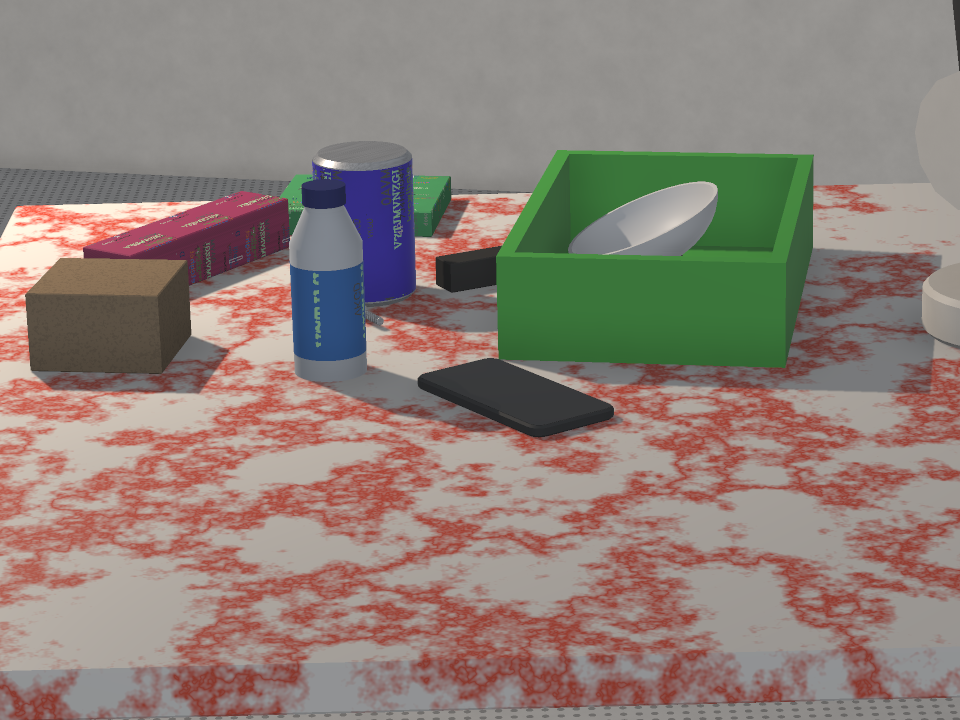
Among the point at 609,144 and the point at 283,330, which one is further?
the point at 609,144

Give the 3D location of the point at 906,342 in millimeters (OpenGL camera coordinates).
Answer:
(300, 12, -2177)

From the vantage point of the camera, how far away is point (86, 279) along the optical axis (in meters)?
2.17

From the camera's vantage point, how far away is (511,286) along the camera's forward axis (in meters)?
2.14

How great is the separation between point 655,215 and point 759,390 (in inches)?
12.27

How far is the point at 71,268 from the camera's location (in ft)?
7.22

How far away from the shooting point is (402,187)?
227.2cm

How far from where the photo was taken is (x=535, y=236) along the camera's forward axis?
2.24 meters

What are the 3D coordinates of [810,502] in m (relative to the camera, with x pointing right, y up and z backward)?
(0.201, -0.087, -1.881)

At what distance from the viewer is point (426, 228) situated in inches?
97.04

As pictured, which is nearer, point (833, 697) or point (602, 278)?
point (833, 697)

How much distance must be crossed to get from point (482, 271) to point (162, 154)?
3529mm

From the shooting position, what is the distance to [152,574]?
1.79m

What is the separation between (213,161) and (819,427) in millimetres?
3846

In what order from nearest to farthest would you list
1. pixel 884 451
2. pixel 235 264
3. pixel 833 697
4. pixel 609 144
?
pixel 833 697
pixel 884 451
pixel 235 264
pixel 609 144

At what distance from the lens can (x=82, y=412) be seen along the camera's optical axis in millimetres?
2075

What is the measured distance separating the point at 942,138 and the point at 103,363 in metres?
0.60
